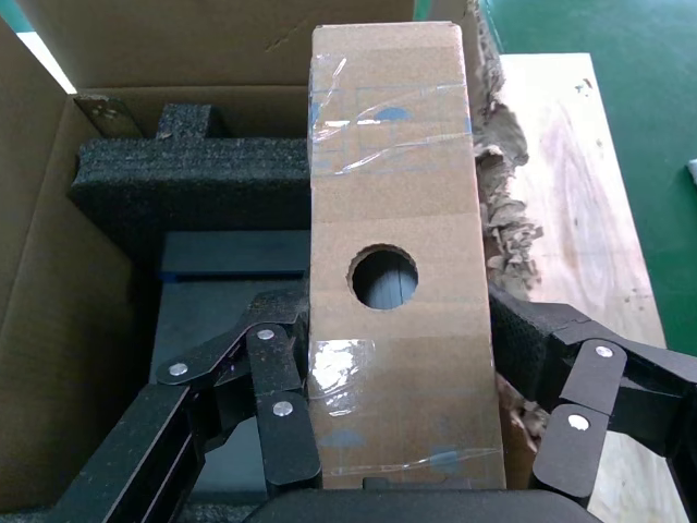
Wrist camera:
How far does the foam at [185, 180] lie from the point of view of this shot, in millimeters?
383
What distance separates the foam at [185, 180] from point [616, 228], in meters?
1.214
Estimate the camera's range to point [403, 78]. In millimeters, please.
143
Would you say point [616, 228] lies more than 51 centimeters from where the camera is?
Yep
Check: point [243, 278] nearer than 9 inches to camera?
Nope
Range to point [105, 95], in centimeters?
41.5
